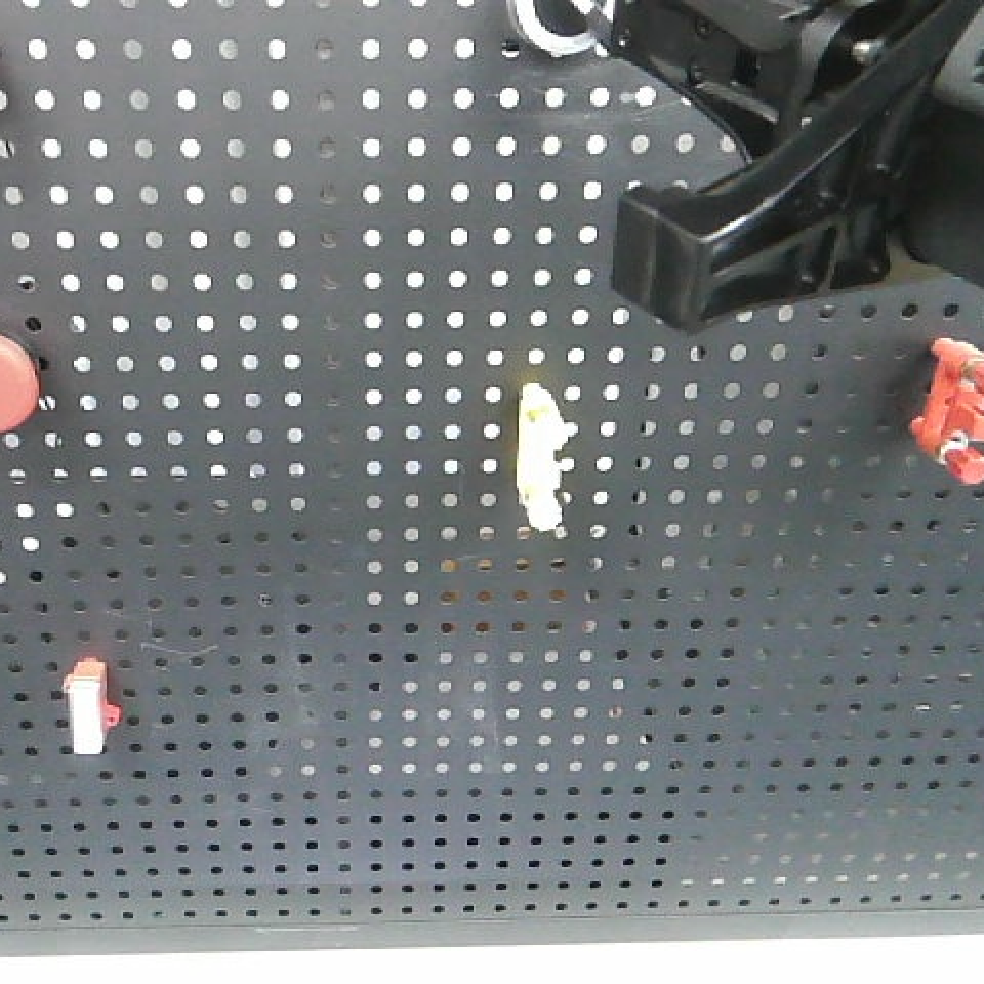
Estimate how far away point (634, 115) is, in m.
0.35
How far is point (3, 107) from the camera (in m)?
0.35
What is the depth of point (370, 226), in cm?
36.7
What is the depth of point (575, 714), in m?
0.47
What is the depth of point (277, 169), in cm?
35.6
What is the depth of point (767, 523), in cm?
43.1
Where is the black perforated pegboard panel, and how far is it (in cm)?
(201, 470), 40.7 cm
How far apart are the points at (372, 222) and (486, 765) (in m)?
0.26
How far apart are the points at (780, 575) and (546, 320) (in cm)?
16.1
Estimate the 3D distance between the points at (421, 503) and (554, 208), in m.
0.13
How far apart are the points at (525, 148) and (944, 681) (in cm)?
31.1
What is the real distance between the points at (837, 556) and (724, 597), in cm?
5.0
